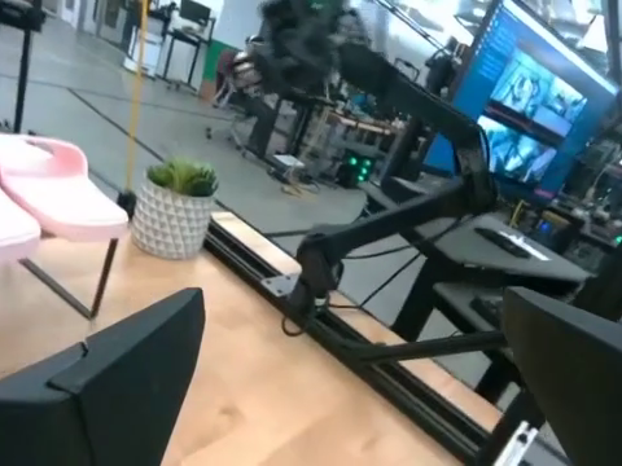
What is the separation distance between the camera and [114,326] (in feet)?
0.266

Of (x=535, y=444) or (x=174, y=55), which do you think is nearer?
(x=535, y=444)

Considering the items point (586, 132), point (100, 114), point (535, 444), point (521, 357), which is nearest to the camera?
point (521, 357)

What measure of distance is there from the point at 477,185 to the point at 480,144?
5.8 cm

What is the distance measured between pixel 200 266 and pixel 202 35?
490.6 cm

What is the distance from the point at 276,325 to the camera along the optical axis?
70.0 centimetres

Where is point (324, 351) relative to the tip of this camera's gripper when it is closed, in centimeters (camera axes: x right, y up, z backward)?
(1.0, -17.3, -57.2)

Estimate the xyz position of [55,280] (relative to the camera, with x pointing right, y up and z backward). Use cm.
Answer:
(-36.0, -6.7, -59.3)

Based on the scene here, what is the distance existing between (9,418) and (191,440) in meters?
0.451

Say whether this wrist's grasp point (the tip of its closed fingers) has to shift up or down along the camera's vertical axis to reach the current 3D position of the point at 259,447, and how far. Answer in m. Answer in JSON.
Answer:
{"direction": "down", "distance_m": 0.220}

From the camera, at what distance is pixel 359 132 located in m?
4.701

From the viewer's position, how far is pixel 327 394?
1.937 ft

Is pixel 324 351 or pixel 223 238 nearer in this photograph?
pixel 324 351

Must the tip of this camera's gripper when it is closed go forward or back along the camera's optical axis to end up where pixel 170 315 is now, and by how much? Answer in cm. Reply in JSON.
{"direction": "back", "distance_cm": 2.2}

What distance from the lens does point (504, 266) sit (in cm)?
99.6

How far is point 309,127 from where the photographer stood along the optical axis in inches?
176.42

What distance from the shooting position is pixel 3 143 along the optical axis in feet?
1.445

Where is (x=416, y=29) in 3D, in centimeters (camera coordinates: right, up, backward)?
(111.7, 215.6, -440.9)

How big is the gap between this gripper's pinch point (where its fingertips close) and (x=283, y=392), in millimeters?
494

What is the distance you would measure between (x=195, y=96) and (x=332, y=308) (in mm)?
5006

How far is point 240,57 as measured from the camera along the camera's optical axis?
54.1 centimetres

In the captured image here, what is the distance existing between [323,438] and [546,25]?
3.447ft

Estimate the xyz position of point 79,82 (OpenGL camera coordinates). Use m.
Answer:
(-2.376, 1.550, -4.340)

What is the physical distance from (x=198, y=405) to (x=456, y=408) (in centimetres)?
38.8

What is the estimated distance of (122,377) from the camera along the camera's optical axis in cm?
7.1

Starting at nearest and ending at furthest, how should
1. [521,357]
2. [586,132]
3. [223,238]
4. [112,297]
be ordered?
[521,357]
[112,297]
[223,238]
[586,132]

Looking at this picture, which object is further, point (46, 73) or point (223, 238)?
point (46, 73)
